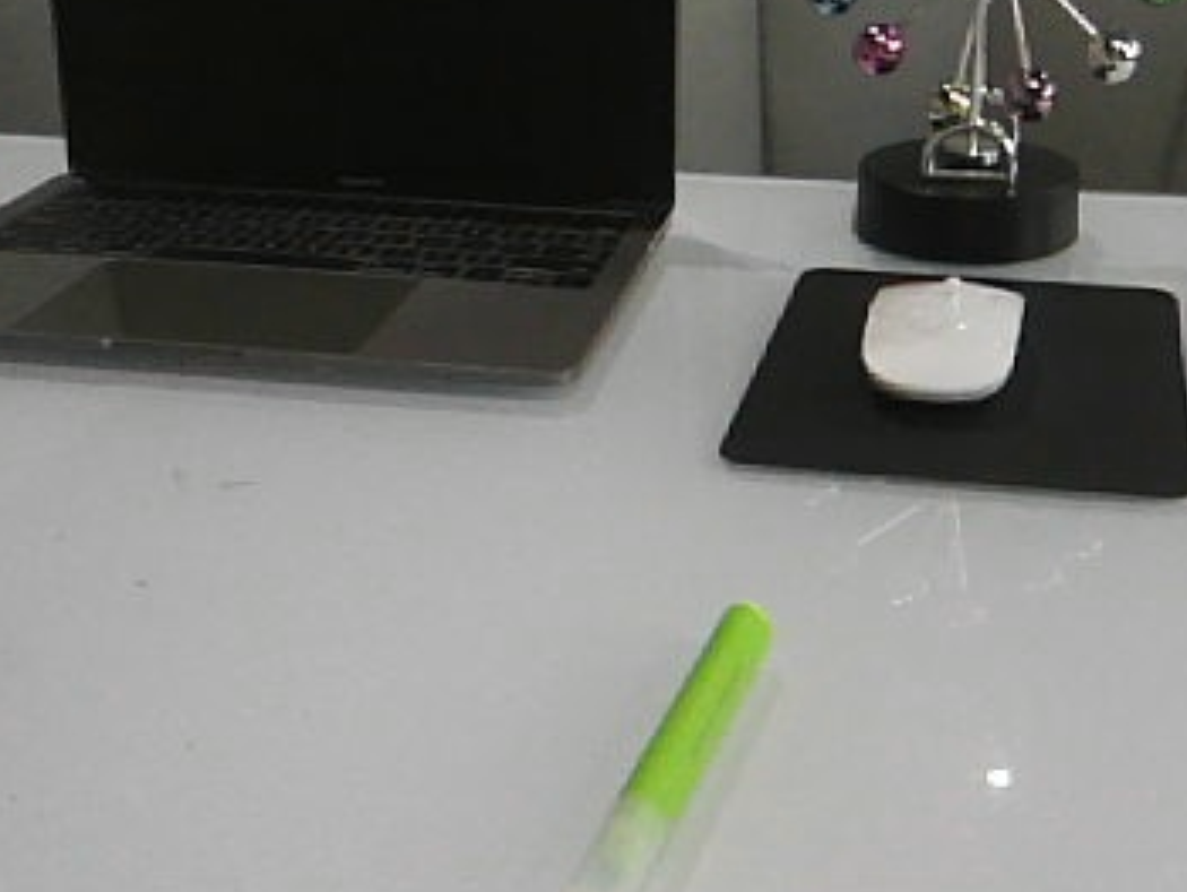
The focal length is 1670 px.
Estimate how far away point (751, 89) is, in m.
1.023
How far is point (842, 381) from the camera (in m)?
0.635
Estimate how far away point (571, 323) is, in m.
0.665
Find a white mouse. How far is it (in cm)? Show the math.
Location: (937, 340)
Edges: (863, 340), (1015, 340)
Size in the image = 1015 - 863 = 152 px
Physical size ≈ 5.6 cm
Depth = focal length × physical size / size in the image = 1670 × 5.6 / 152 = 61.5 cm
